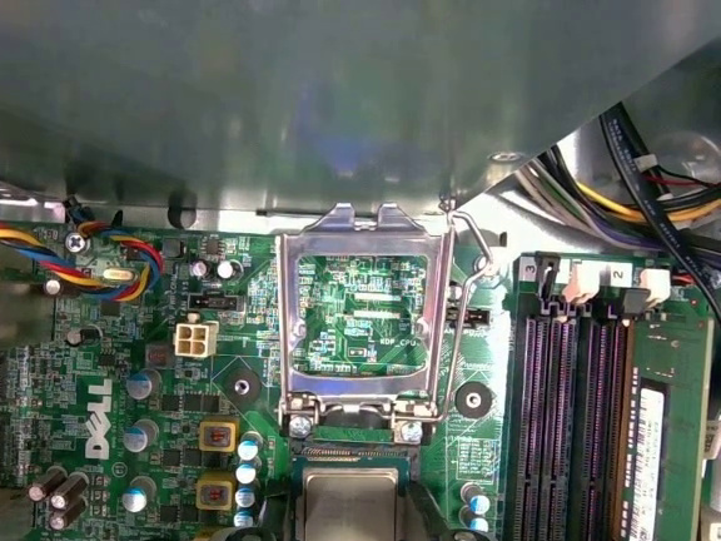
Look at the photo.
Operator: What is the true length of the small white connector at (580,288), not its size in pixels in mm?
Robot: 12 millimeters
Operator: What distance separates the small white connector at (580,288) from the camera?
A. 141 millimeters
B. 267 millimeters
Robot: A.
